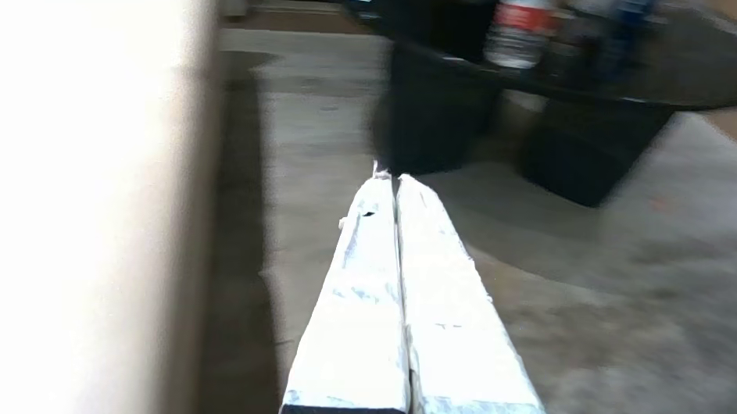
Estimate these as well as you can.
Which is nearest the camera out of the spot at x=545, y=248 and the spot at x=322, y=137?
spot at x=545, y=248

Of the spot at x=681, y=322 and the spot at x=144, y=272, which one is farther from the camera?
spot at x=681, y=322

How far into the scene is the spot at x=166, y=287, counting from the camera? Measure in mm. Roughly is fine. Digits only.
399

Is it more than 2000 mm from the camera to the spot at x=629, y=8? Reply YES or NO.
NO

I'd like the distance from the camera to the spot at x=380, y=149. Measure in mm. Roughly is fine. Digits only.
1339

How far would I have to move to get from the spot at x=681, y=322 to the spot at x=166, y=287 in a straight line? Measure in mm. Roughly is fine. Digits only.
987

